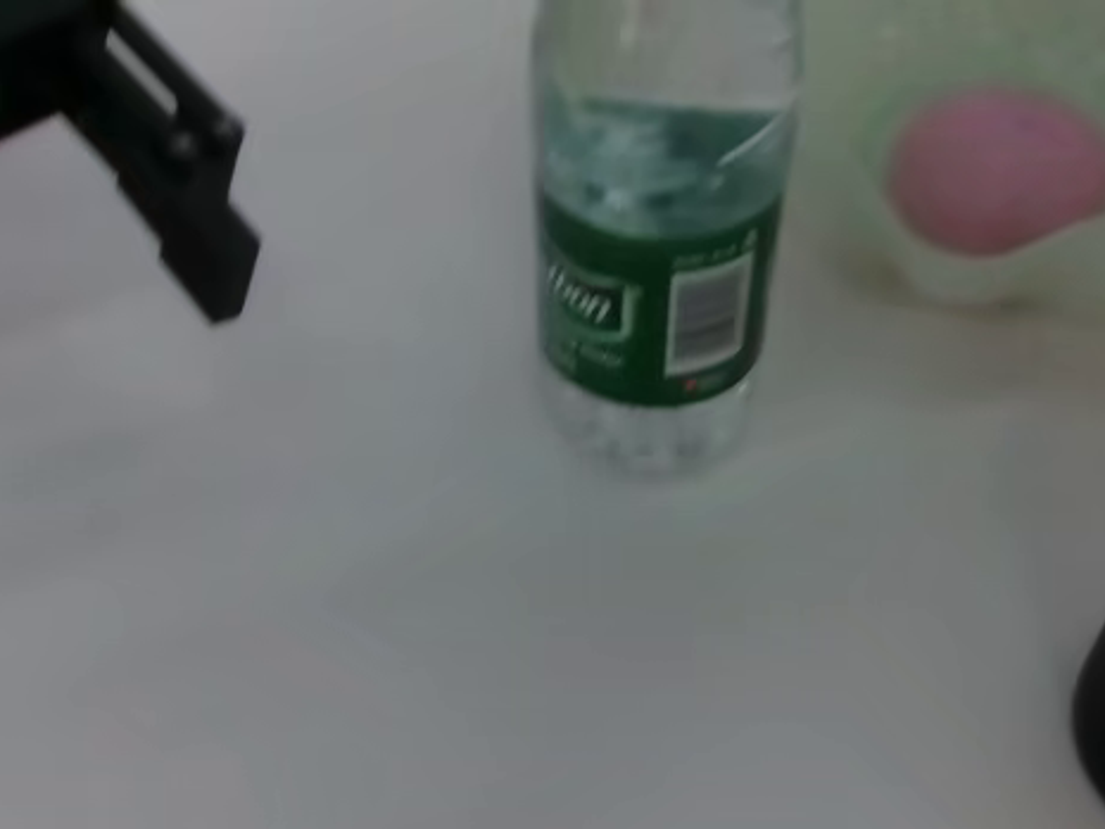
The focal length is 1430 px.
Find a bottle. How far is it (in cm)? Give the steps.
Location: (657, 236)
Endpoints: (538, 238), (778, 238)
Apparent span = 778 - 538 = 240 px
Real span ≈ 5.9 cm
Distance from the camera = focal length · real span / apparent span = 1430 · 5.9 / 240 = 35.2 cm
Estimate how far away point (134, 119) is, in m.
0.31
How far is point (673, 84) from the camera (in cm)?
32.0
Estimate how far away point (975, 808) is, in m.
0.34
